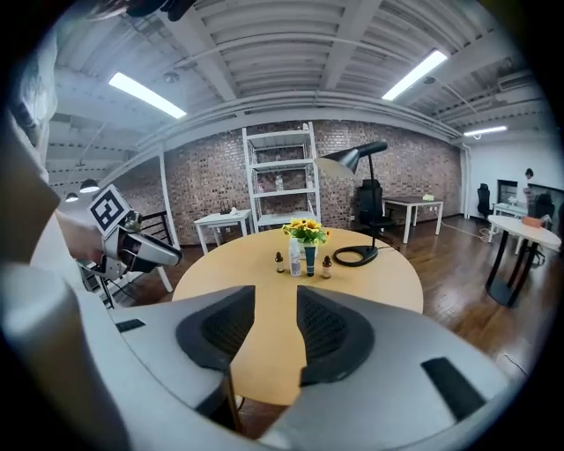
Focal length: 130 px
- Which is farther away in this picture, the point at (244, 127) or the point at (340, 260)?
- The point at (244, 127).
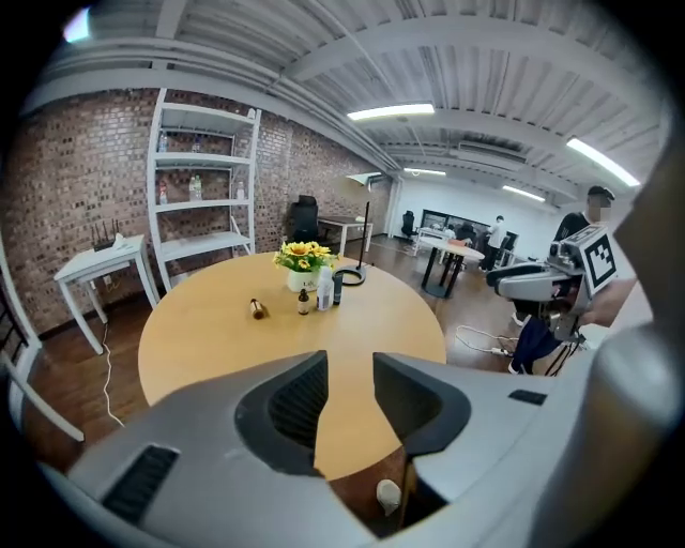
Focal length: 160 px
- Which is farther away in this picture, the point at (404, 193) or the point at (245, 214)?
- The point at (404, 193).
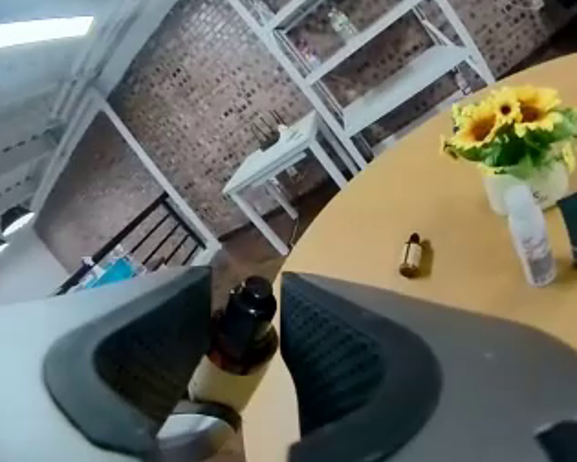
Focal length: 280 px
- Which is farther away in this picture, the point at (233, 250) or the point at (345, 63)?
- The point at (233, 250).
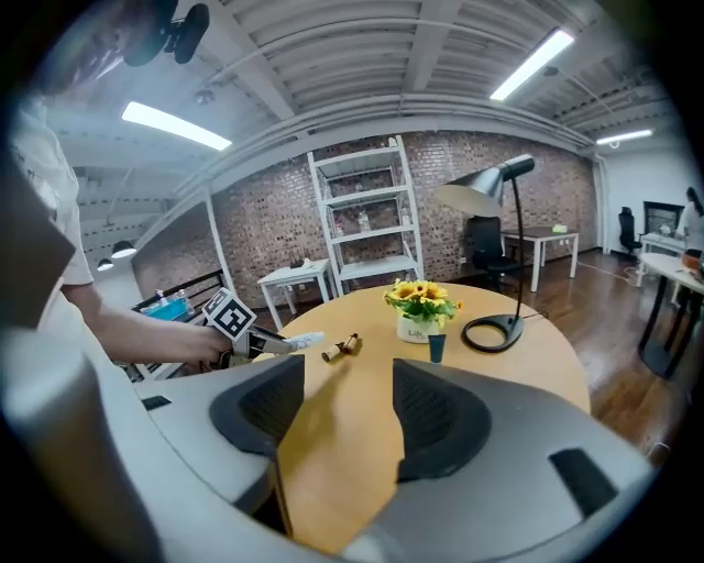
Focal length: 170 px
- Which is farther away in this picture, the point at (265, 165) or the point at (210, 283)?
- The point at (210, 283).
